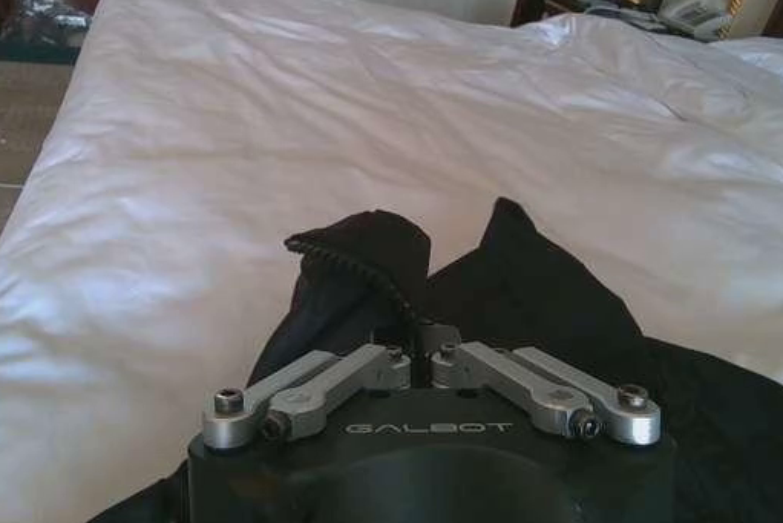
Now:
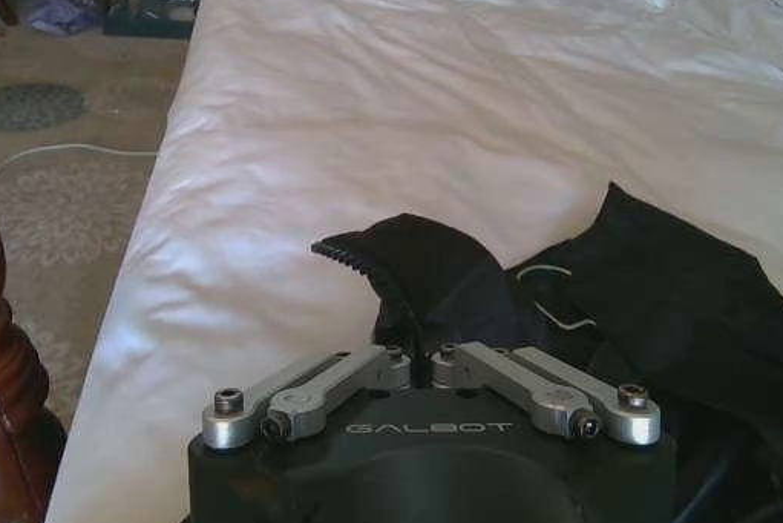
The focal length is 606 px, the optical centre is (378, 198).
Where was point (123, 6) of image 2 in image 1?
[15, 31]
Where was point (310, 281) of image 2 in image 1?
[179, 323]
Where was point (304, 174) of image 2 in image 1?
[181, 207]
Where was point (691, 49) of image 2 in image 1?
[583, 84]
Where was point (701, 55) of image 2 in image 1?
[591, 90]
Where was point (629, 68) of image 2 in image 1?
[524, 101]
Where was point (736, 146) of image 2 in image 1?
[621, 176]
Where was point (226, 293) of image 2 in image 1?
[78, 342]
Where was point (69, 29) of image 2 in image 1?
out of view
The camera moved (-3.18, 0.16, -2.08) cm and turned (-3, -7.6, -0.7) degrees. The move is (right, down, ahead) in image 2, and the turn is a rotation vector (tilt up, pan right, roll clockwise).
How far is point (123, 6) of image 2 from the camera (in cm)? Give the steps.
In image 1: (15, 31)
Lens distortion: small
Without the rotation = (15, 31) rotated by (3, 7.6, 0.7) degrees = (114, 5)
Parallax in x = 114 - 123 = -9 px, too small to triangulate
Depth ≈ 258.4 cm
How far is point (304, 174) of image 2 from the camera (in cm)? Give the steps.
In image 1: (181, 207)
Lens distortion: small
Without the rotation = (181, 207) rotated by (3, 7.6, 0.7) degrees = (267, 174)
Parallax in x = 267 - 304 = -37 px
Pixels from centre = 267 - 378 = -111 px
Depth = (focal length * move right - pixels from centre * move ahead) / parallax = (606 * (-3.18) - (-111) * (-2.08)) / (-37) = (-1927.08 - 230.88) / (-37) = -2157.96 / (-37) = 58.3 cm
